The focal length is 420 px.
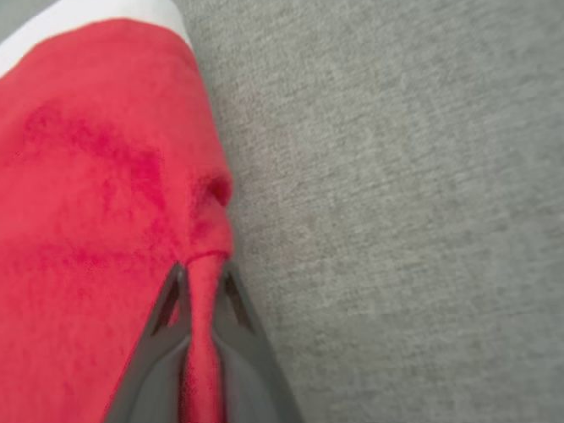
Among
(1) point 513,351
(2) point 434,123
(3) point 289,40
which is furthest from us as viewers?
(3) point 289,40

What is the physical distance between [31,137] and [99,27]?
1.88 inches

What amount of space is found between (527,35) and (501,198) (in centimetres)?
4.4

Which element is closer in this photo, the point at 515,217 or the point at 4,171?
the point at 515,217

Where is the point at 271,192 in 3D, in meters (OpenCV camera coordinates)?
(-0.003, -0.005, 0.125)

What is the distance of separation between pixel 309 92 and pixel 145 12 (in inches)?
2.62

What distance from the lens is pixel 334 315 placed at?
0.110m

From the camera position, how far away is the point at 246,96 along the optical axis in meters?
0.138

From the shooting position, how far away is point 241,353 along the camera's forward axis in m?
0.075

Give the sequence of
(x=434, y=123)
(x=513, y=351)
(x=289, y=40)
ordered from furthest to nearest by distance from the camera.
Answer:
1. (x=289, y=40)
2. (x=434, y=123)
3. (x=513, y=351)

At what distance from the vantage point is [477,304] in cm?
10.3

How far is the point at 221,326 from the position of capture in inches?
3.15

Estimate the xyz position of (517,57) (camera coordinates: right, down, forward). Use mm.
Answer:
(57, -38, 119)

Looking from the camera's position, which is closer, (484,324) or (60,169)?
(484,324)

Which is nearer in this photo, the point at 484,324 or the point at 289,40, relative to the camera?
the point at 484,324

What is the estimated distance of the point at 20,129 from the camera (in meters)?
0.143

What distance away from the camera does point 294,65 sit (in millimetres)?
137

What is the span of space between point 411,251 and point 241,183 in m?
0.050

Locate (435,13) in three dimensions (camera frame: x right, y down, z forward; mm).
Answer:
(41, -54, 130)

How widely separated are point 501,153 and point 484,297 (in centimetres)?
3.5

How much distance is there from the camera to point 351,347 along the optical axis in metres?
0.106

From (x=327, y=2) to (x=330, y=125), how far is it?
44 mm

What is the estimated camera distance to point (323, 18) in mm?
140
